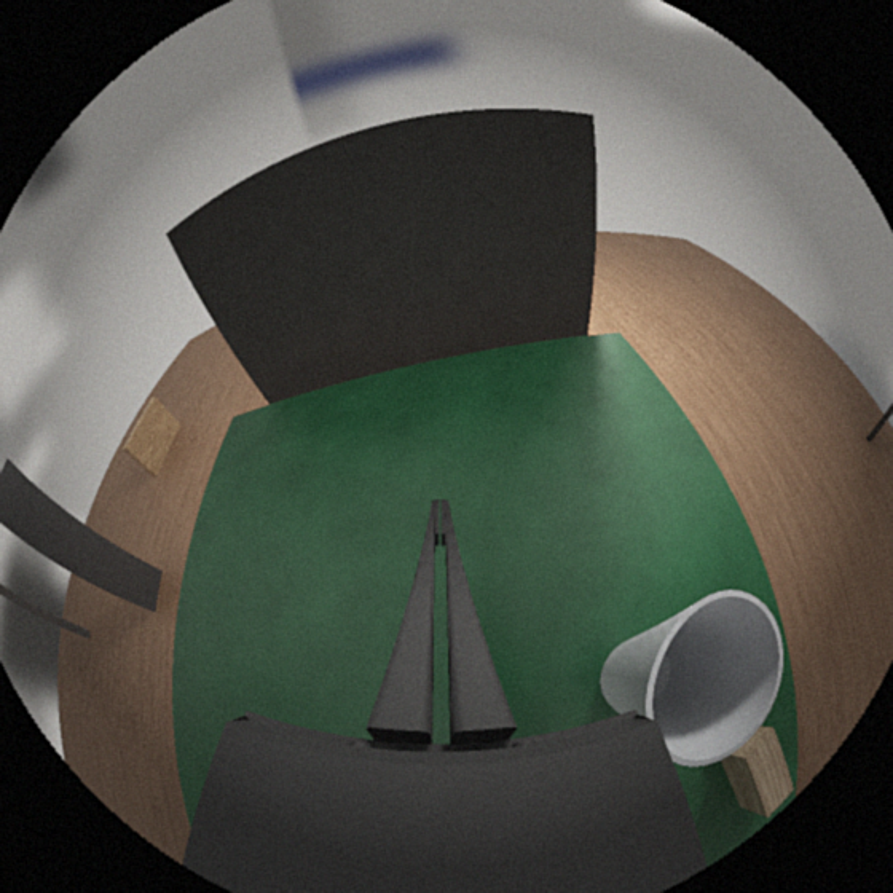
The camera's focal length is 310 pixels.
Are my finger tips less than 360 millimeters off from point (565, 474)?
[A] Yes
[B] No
A
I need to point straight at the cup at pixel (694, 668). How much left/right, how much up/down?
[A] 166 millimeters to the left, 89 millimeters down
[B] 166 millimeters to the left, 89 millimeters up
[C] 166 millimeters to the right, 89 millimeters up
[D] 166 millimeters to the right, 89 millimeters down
D
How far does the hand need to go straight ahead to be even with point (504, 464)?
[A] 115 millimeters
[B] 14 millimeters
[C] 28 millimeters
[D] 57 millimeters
A
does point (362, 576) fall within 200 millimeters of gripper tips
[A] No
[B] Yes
B
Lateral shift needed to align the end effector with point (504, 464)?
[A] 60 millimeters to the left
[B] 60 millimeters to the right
B
